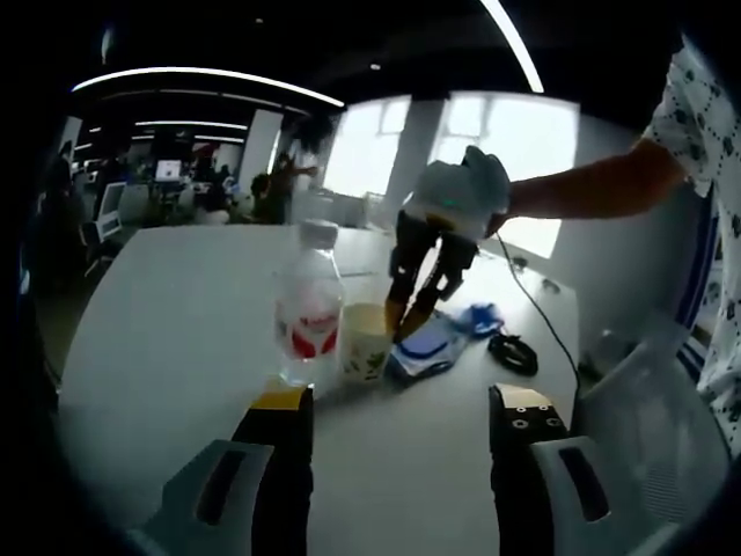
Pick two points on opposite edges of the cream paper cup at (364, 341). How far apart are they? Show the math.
Actual span: about 9.1 cm
Edges: (364, 302), (364, 382)
Span in pixels = 382 - 302 = 80 px
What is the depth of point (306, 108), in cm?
405.6
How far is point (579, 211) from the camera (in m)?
0.248
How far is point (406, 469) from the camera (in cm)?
17.6
